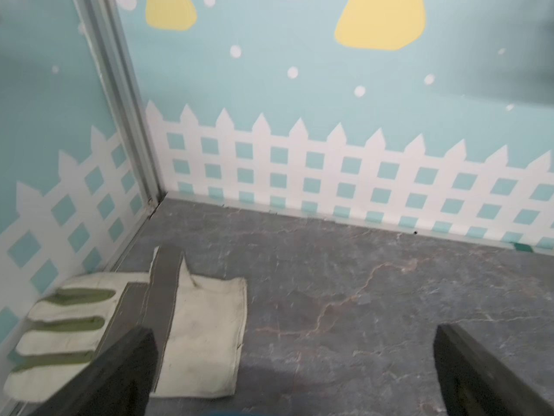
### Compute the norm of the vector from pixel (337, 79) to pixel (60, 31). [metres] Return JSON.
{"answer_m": 0.340}

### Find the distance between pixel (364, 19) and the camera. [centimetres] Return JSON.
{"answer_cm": 33.2}

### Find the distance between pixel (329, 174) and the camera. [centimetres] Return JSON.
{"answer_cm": 48.9}

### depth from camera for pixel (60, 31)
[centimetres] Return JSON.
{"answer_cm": 33.3}

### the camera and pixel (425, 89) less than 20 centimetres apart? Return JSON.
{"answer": false}

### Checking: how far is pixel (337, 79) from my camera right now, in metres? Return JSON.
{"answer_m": 0.384}

